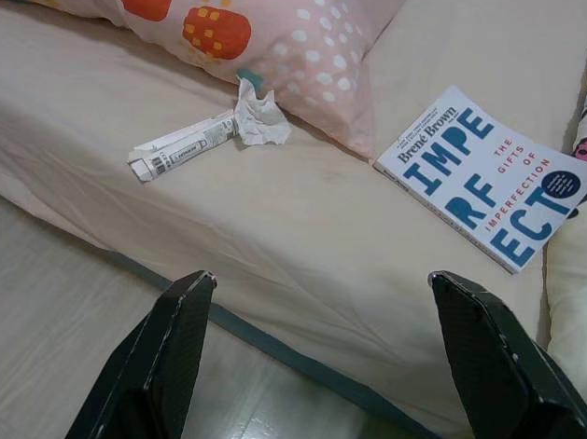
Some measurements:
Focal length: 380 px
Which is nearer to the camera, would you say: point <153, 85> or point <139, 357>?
point <139, 357>
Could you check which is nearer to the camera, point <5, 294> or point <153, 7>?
point <153, 7>
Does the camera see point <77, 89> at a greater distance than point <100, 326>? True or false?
false
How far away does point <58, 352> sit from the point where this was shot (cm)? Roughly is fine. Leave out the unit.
71
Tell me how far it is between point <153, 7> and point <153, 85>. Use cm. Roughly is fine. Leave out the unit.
9
